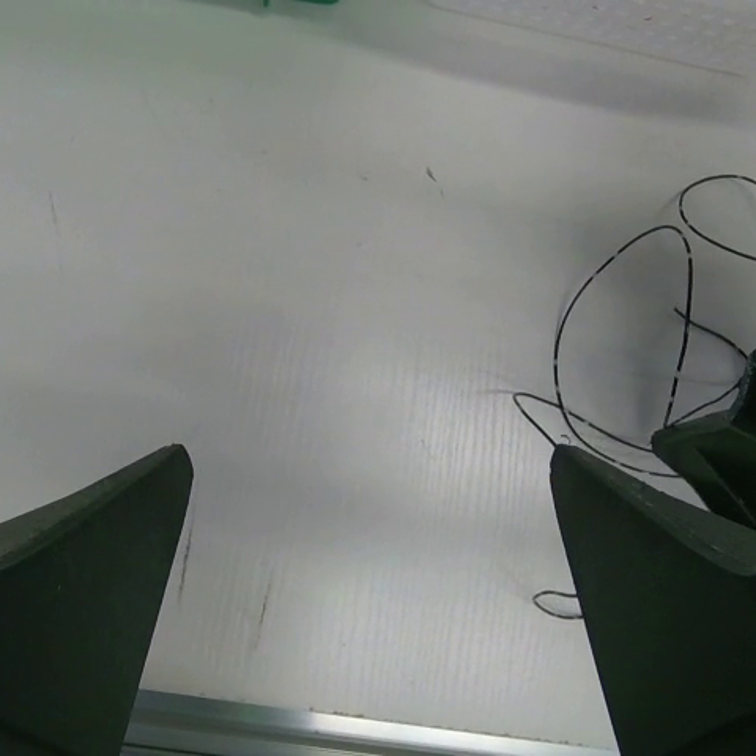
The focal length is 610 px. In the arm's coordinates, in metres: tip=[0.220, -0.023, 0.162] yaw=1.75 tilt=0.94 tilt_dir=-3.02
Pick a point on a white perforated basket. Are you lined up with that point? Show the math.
White perforated basket: at (720, 35)
Where the gripper would land if lowered vertically: (333, 446)
Error right in the picture: about 0.192 m
Error up in the picture: about 0.201 m
Picture right, in the arm's axes = (cos(yaw), sin(yaw)) = (cos(1.75), sin(1.75)) = (-0.178, 0.984)
Picture up, in the arm's axes = (-sin(yaw), cos(yaw)) = (-0.984, -0.178)
Move = error right * picture right + error up * picture up = 0.192 * (-0.178, 0.984) + 0.201 * (-0.984, -0.178) = (-0.232, 0.153) m
New position = tip + move = (0.220, -0.023) + (-0.232, 0.153) = (-0.012, 0.130) m
Length of the move = sqrt((-0.232)^2 + 0.153^2) = 0.278 m
Lined up (within 0.02 m)? 0.278 >= 0.02, so no
